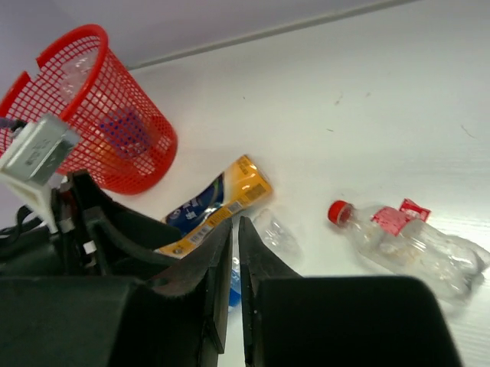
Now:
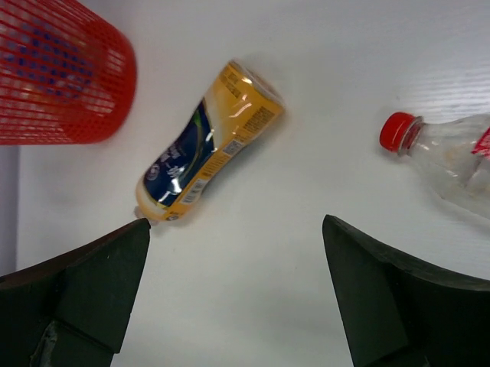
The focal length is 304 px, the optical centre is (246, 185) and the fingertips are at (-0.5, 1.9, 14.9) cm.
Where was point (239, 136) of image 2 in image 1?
[240, 199]
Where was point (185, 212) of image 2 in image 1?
[188, 248]
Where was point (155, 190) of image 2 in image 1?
[173, 226]
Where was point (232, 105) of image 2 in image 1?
[241, 178]
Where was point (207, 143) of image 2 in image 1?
[219, 200]
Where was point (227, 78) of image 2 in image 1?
[241, 162]
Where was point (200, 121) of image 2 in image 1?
[217, 185]
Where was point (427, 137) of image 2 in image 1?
[355, 217]
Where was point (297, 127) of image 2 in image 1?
[278, 203]
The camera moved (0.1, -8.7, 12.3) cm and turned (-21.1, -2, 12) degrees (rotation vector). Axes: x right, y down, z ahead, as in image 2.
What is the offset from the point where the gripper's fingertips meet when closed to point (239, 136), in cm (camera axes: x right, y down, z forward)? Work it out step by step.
Match in image 1: (240, 199)
Lens distortion: small
With the camera's turn undone = (240, 199) rotated by (21.1, 2, -12) degrees = (242, 84)
Shift in y = 84 - 136 = -52 px
Pixels from centre = 84 - 185 = -101 px
Depth = (focal length * move down - pixels from centre * move ahead) / shift = (304 * (-8.7) - (-101) * 12.3) / (-52) = (-2644.8 - (-1242.3)) / (-52) = -1402.5 / (-52) = 27.0 cm
Right of the camera = (x - centre x) * depth / focal length = (239 - 246) * 27.0 / 304 = -0.6 cm
Down from the camera = (y - centre y) * depth / focal length = (136 - 185) * 27.0 / 304 = -4.4 cm
From the fingertips = (right, down, depth) - fingertips = (-0.6, -4.4, 27.0) - (-0.5, 1.9, 14.9) = (-0.1, -6.3, 12.1) cm
Would closing now pinch that exact spot? no
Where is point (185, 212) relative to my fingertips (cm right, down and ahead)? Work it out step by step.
Match in image 1: (188, 248)
Lens distortion: small
With the camera's turn undone = (188, 248) rotated by (21.1, 2, -12) degrees = (202, 145)
Shift in y = 145 - 212 = -67 px
Pixels from centre = 145 - 185 = -40 px
Depth = (focal length * move down - pixels from centre * move ahead) / shift = (304 * (-8.7) - (-40) * 12.3) / (-67) = (-2644.8 - (-492)) / (-67) = -2152.8 / (-67) = 32.1 cm
Right of the camera = (x - centre x) * depth / focal length = (185 - 246) * 32.1 / 304 = -6.4 cm
Down from the camera = (y - centre y) * depth / focal length = (212 - 185) * 32.1 / 304 = 2.9 cm
From the fingertips = (right, down, depth) - fingertips = (-6.4, 2.9, 32.1) - (-0.5, 1.9, 14.9) = (-5.9, 1.0, 17.2) cm
Would closing now pinch that exact spot? no
